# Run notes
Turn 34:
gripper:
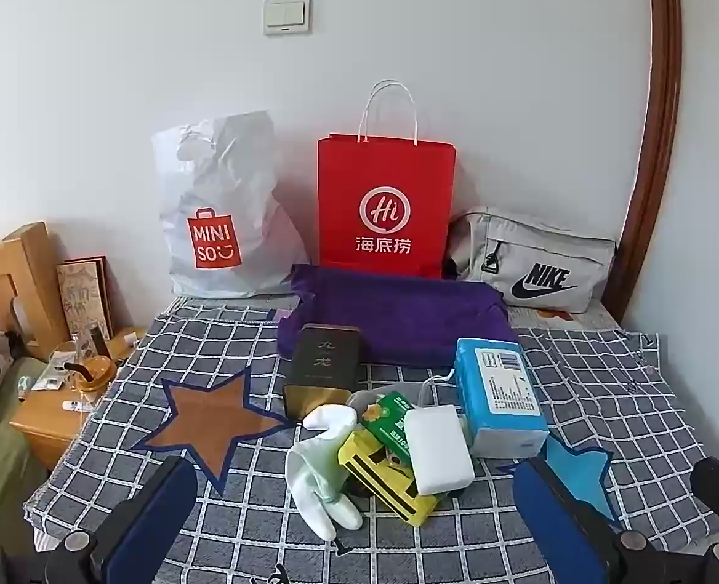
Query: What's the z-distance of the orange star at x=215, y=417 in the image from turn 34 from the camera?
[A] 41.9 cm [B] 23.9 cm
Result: [A] 41.9 cm
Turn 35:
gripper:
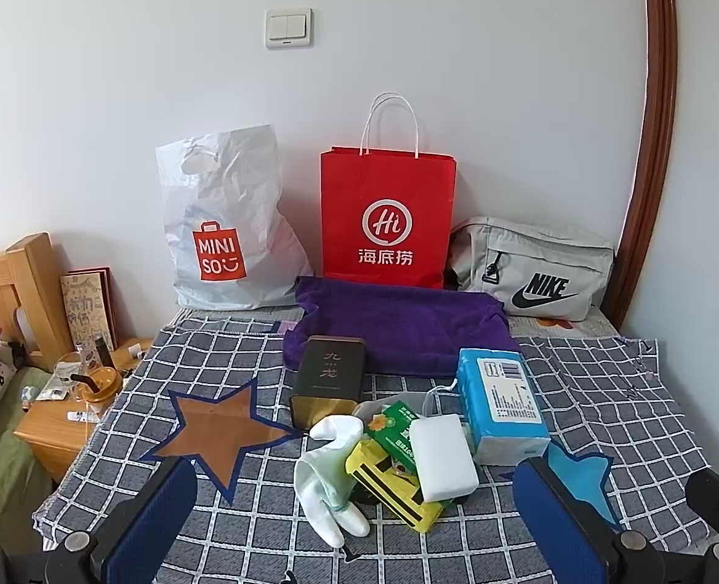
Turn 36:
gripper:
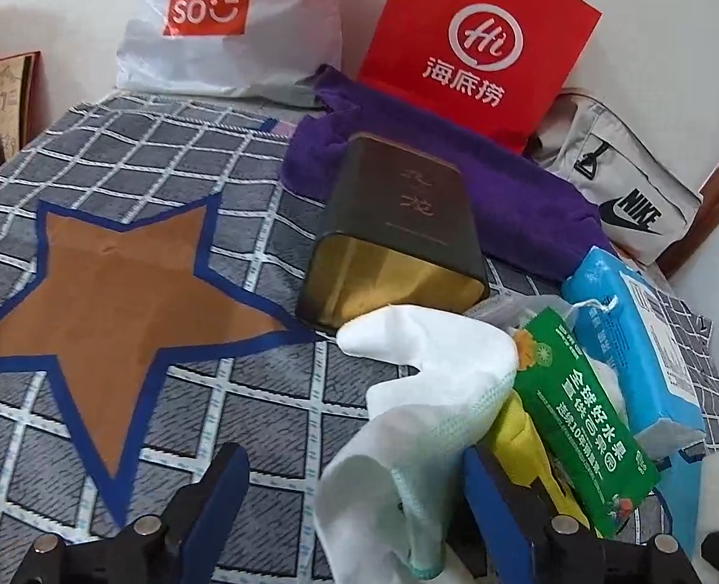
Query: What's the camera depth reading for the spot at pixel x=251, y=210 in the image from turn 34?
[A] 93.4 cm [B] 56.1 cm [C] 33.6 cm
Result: [B] 56.1 cm
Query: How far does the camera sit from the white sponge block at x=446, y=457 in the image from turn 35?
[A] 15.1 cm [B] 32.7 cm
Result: [B] 32.7 cm
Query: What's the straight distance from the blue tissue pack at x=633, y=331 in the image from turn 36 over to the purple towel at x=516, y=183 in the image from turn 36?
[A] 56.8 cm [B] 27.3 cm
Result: [B] 27.3 cm
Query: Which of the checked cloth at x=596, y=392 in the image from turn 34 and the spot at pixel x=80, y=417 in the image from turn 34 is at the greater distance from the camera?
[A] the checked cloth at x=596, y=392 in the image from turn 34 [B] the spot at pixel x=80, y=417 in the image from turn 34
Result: [B] the spot at pixel x=80, y=417 in the image from turn 34
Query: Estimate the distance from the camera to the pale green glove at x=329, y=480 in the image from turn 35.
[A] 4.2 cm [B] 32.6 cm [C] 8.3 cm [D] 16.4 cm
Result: [B] 32.6 cm
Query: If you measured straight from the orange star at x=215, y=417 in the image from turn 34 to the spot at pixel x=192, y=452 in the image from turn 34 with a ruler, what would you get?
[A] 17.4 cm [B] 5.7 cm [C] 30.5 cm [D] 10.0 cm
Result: [B] 5.7 cm
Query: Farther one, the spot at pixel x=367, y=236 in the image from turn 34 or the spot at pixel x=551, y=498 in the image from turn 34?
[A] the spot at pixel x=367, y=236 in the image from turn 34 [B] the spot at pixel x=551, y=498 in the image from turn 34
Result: [A] the spot at pixel x=367, y=236 in the image from turn 34
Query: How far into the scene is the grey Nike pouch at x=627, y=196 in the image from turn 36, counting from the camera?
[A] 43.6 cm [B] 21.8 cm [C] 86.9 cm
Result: [A] 43.6 cm
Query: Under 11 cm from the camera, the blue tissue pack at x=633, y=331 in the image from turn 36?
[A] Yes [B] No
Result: [B] No
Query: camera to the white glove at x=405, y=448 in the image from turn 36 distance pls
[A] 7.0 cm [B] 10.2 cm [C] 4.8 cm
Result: [B] 10.2 cm
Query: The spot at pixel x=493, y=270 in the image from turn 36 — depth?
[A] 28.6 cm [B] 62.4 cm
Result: [A] 28.6 cm
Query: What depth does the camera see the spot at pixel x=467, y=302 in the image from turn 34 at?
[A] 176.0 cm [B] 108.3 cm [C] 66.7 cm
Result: [C] 66.7 cm
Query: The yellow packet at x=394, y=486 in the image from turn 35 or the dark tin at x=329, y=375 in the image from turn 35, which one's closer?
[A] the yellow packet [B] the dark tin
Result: [A] the yellow packet
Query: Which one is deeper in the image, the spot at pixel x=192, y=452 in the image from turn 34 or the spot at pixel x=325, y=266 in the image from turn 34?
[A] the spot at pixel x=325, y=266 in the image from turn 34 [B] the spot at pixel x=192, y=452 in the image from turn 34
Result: [A] the spot at pixel x=325, y=266 in the image from turn 34
